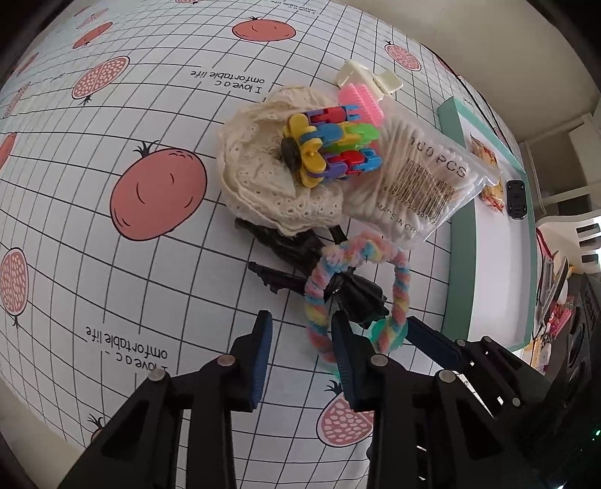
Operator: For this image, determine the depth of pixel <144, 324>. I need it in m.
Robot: 0.116 metres.
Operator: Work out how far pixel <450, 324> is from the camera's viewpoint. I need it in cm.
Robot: 16.7 centimetres.
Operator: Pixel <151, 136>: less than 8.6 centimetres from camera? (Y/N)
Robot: N.
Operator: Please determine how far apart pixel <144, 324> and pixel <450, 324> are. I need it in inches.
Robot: 9.3 inches.
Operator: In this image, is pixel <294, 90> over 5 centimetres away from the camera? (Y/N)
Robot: Y.
